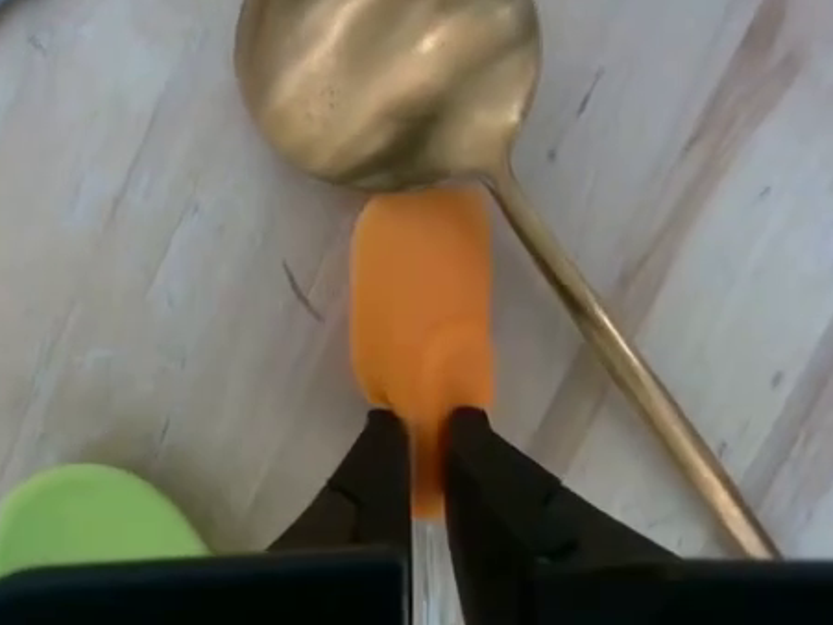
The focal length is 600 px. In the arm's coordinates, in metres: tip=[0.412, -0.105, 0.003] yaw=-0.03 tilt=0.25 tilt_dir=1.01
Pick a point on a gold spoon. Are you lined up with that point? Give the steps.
Gold spoon: at (386, 73)
Going straight down, the gripper lands at: (415, 420)
Error right in the image ≈ -0.007 m
Error up in the image ≈ 0.062 m
Image right, in the arm's axes = (cos(yaw), sin(yaw)) = (cos(-0.03), sin(-0.03)) = (1.000, -0.030)
Image up, in the arm's axes = (-sin(yaw), cos(yaw)) = (0.030, 1.000)
Move = error right * image right + error up * image up = -0.007 * (1.000, -0.030) + 0.062 * (0.030, 1.000) = (-0.005, 0.062) m
Target = tip + move = (0.412, -0.105) + (-0.005, 0.062) = (0.407, -0.043) m
Distance to move = sqrt((-0.005)^2 + 0.062^2) = 0.062 m
Lined up (within 0.02 m)? 0.062 >= 0.02, so no
